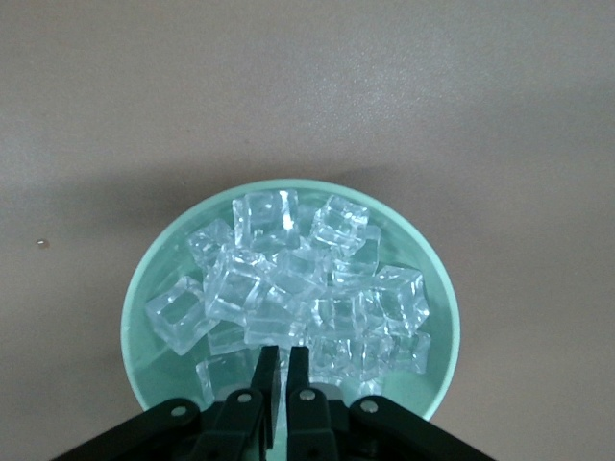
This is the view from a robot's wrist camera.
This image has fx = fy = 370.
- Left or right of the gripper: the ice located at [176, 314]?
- Hmm, left.
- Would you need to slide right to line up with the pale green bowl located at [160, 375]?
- no
